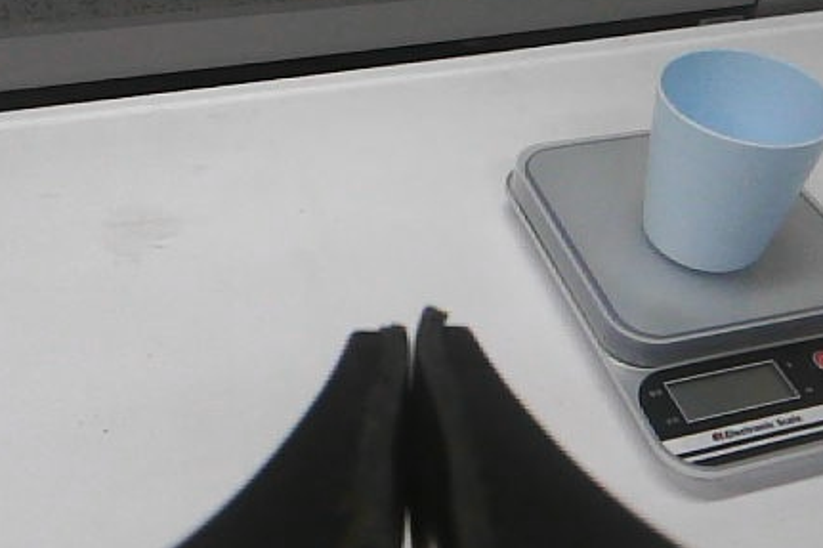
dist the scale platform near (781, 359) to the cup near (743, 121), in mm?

110 mm

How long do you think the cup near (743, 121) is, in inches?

4.0 in

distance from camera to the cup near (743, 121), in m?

0.442 m

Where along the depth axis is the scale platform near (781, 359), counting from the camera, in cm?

41.7 cm

